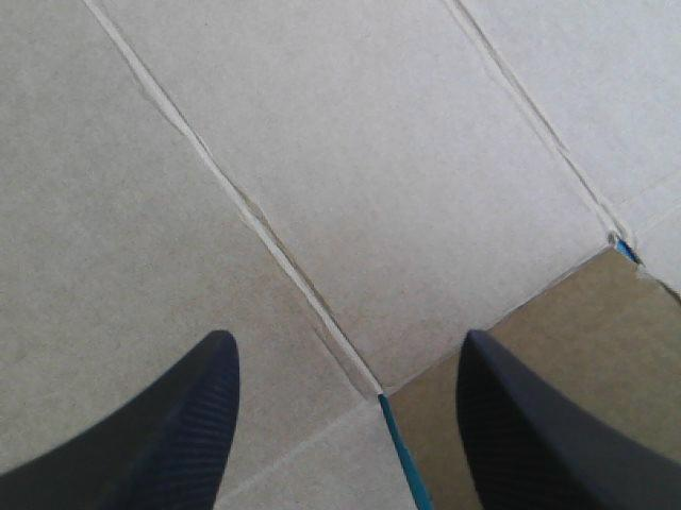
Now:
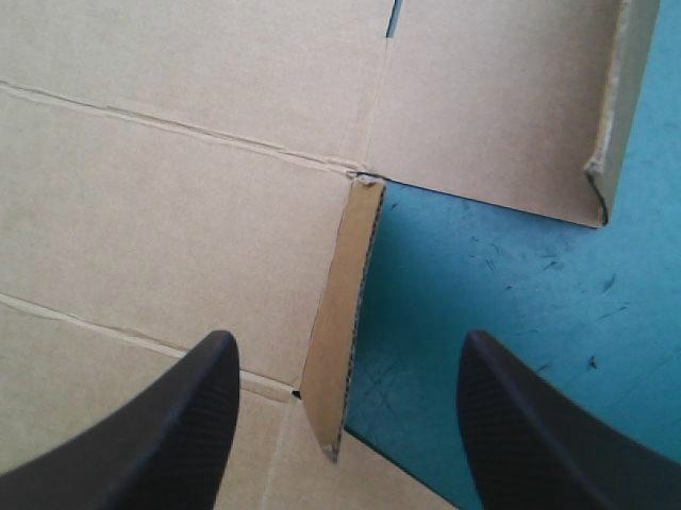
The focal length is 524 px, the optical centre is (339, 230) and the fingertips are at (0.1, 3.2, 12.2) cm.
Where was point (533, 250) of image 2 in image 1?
out of view
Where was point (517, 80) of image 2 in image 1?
out of view
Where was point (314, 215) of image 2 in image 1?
[540, 247]
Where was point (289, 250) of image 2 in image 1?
[485, 260]
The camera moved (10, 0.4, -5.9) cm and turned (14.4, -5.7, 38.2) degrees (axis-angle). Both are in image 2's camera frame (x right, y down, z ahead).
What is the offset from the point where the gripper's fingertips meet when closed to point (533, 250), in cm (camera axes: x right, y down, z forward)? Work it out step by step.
Same point in image 1: out of view, so can't triangulate
Depth ≈ 21.7 cm
Right of the camera = (x − centre x) × depth ÷ focal length = (533 − 339) × 21.7 ÷ 524 = 8.0 cm
Down from the camera = (y − centre y) × depth ÷ focal length = (250 − 230) × 21.7 ÷ 524 = 0.8 cm
From the fingertips = (right, down, depth) − fingertips = (8.0, 0.8, 21.7) − (0.1, 3.2, 12.2) = (7.9, -2.4, 9.5) cm
Between the fingers? no
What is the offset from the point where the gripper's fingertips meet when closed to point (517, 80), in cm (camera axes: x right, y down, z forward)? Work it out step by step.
Same point in image 1: out of view, so can't triangulate
Depth ≈ 22.2 cm
Right of the camera = (x − centre x) × depth ÷ focal length = (517 − 339) × 22.2 ÷ 524 = 7.5 cm
Down from the camera = (y − centre y) × depth ÷ focal length = (80 − 230) × 22.2 ÷ 524 = -6.4 cm
From the fingertips = (right, down, depth) − fingertips = (7.5, -6.4, 22.2) − (0.1, 3.2, 12.2) = (7.4, -9.6, 10.0) cm
Between the fingers? no
